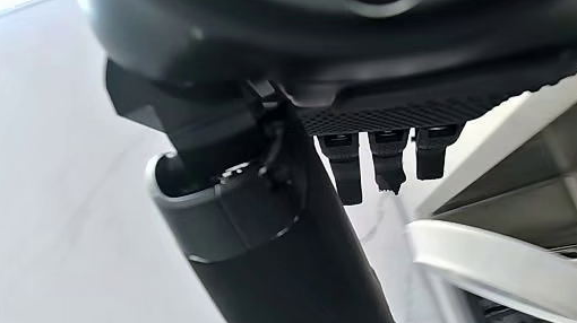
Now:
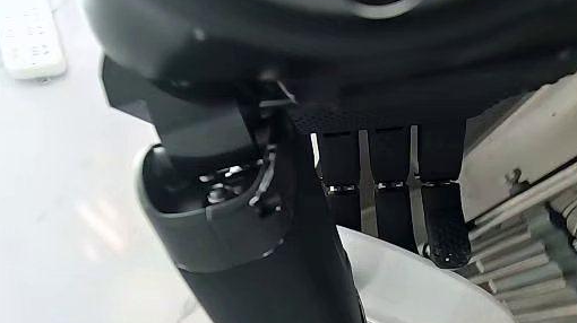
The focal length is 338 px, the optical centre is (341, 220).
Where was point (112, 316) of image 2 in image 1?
hidden
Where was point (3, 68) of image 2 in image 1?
hidden
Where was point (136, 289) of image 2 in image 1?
hidden
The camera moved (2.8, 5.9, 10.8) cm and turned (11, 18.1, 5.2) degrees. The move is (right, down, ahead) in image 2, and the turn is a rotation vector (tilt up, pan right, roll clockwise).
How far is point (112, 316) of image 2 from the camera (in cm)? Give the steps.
Same point in image 1: hidden, so can't triangulate
Depth by eye ≈ 38.6 cm
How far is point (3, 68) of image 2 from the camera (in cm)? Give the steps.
Same point in image 1: hidden, so can't triangulate
Depth by eye ≈ 45.3 cm
